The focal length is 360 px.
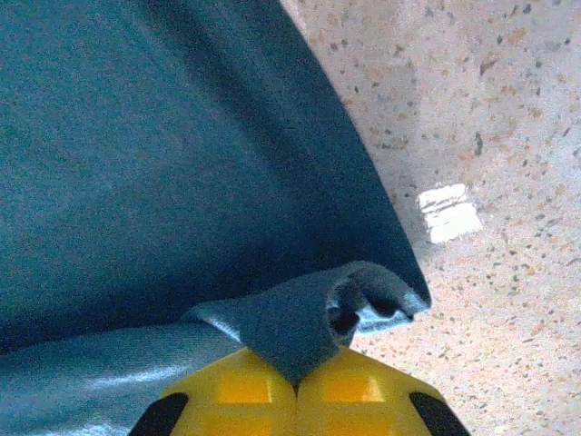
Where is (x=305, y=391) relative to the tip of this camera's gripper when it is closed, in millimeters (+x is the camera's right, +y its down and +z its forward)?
(1, -4, -29)

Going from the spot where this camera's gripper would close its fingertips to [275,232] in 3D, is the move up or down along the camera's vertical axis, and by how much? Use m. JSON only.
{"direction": "up", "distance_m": 0.030}

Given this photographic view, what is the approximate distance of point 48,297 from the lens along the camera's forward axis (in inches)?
6.81

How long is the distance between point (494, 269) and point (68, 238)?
18.1 cm

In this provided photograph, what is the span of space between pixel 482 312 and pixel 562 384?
0.06 metres

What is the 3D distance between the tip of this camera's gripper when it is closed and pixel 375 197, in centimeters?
6.3

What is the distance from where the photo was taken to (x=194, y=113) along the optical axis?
0.12 metres

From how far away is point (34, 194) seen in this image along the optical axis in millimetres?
148

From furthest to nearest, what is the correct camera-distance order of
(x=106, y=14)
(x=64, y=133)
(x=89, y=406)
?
(x=89, y=406) → (x=64, y=133) → (x=106, y=14)

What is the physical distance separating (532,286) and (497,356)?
0.04m

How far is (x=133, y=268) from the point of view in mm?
160

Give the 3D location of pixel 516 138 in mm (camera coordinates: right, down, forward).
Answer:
(73, -27, 114)

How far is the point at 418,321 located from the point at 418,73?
0.10 m

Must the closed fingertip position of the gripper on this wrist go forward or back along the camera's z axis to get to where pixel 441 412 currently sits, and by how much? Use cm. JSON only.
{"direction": "back", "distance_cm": 3.6}

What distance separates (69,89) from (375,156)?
0.11 metres

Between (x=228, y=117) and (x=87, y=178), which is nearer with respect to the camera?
(x=228, y=117)

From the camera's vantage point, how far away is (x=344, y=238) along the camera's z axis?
13.7cm

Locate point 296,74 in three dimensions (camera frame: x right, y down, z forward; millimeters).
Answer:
(1, -47, 113)

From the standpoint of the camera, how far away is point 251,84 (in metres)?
0.12

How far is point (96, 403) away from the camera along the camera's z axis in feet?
0.53

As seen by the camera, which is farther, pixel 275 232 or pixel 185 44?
pixel 275 232

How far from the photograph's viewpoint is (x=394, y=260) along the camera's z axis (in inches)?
5.42

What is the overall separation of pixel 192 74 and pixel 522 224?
128mm

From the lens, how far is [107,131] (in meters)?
0.13

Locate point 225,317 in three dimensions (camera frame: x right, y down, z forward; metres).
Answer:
(-0.023, 0.033, 0.124)

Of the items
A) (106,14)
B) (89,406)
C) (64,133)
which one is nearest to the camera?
(106,14)

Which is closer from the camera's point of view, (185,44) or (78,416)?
(185,44)
